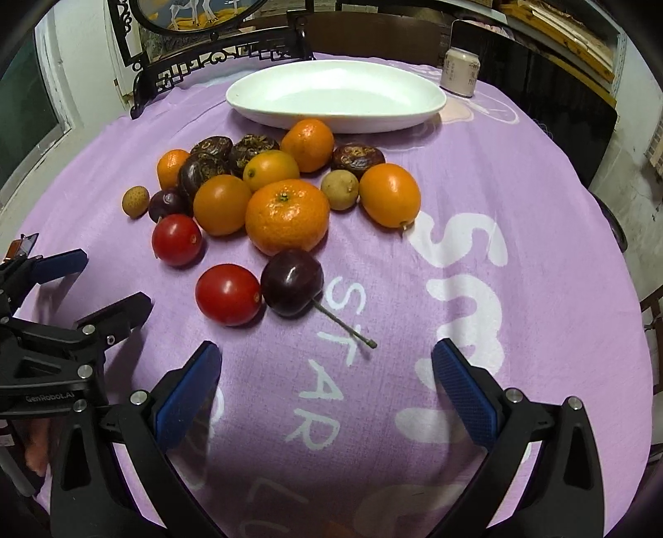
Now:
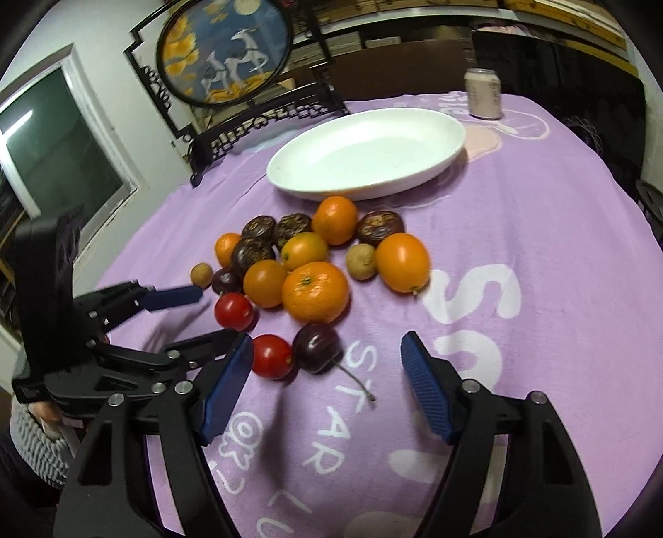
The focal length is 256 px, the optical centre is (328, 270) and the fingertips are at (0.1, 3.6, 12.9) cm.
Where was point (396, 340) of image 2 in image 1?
[386, 280]
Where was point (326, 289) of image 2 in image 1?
[308, 207]
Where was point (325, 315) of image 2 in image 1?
[305, 240]
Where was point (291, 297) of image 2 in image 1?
[263, 216]
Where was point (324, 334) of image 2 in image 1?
[306, 264]
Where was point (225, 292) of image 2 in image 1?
[166, 216]
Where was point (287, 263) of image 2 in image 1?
[251, 181]
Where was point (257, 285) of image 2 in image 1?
[214, 202]
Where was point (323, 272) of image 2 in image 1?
[303, 189]
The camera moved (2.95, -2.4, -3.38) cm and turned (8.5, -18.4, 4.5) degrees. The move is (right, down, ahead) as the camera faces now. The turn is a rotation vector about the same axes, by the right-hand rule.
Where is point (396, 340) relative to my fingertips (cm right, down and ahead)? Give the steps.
Same point in image 1: (386, 280)
Lens distortion: small
Corrected for the turn = (386, 280) rotated by (-8.5, 18.4, -4.5) degrees = (487, 314)
Disparity in x = 487 - 396 = 91 px
Pixels from centre = 487 - 328 = 159 px
Depth = (focal length · move right - pixels from centre · move ahead) / disparity = (256 · 2.95 - 159 · (-3.38)) / 91 = (755.2 - (-537.42)) / 91 = 1292.62 / 91 = 14.2 cm
Right of the camera ≈ 4.0 cm
Down from the camera ≈ 4.1 cm
Offset = (right, down, depth) - fingertips = (4.0, 4.1, 14.2) - (0.1, 3.6, 12.9) = (3.9, 0.5, 1.3) cm
Between the fingers? maybe
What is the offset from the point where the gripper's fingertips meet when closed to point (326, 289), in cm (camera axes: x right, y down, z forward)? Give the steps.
Same point in image 1: (308, 207)
Lens distortion: small
Corrected for the turn = (308, 207) rotated by (-8.5, 18.4, -4.5) degrees = (388, 244)
Disparity in x = 388 - 326 = 62 px
Pixels from centre = 388 - 328 = 60 px
Depth = (focal length · move right - pixels from centre · move ahead) / disparity = (256 · 2.95 - 60 · (-3.38)) / 62 = (755.2 - (-202.8)) / 62 = 958 / 62 = 15.5 cm
Right of the camera = (x - centre x) · depth / focal length = (326 - 328) · 15.5 / 256 = -0.1 cm
Down from the camera = (y - centre y) · depth / focal length = (289 - 270) · 15.5 / 256 = 1.2 cm
Offset = (right, down, depth) - fingertips = (-0.1, 1.2, 15.5) - (0.1, 3.6, 12.9) = (-0.2, -2.4, 2.6) cm
Between the fingers? no
